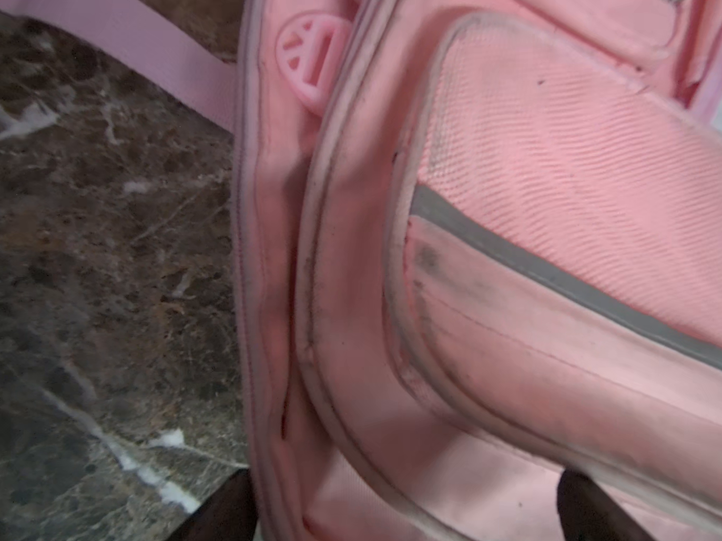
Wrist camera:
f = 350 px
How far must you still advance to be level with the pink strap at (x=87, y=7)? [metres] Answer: 0.109 metres.
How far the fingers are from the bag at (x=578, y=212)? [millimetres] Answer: 101 millimetres.
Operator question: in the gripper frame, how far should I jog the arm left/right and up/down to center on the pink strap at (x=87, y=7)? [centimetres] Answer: 12.2 centimetres left and 11.6 centimetres up.
